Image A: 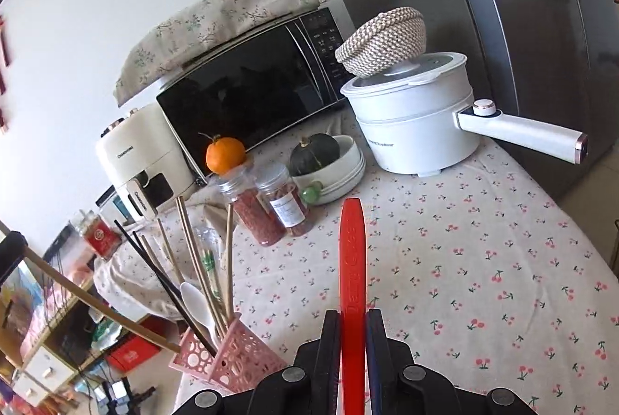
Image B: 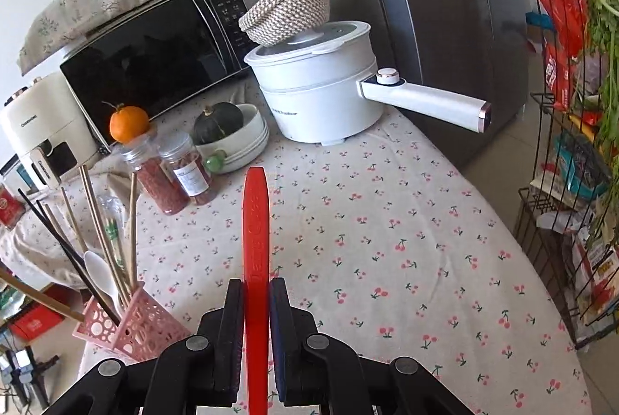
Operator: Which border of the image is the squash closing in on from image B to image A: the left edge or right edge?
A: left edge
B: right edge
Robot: B
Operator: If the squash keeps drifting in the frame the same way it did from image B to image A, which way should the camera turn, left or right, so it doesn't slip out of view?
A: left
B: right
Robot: B
